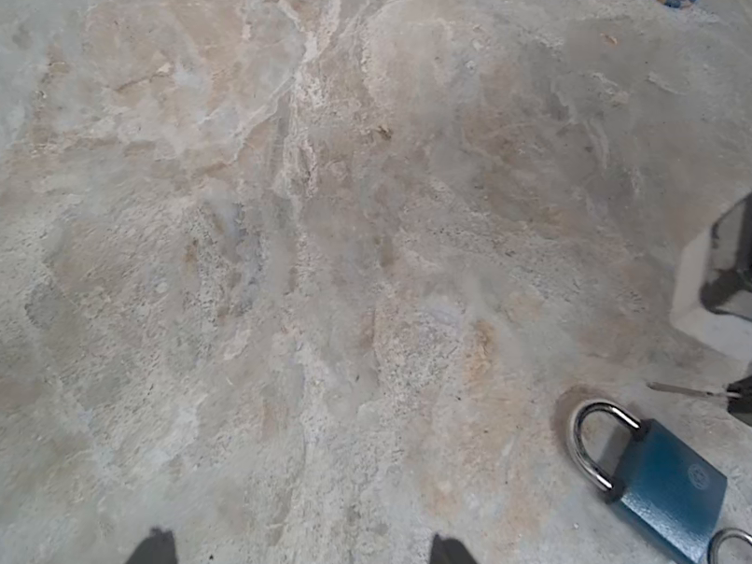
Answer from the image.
- To group a napkin with the blue padlock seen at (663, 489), which side of the photo, left or right, should it be placed on?
- Right
- Turning the photo upside down by flipping it top to bottom, on which side would the blue padlock appear, right or left?
- Right
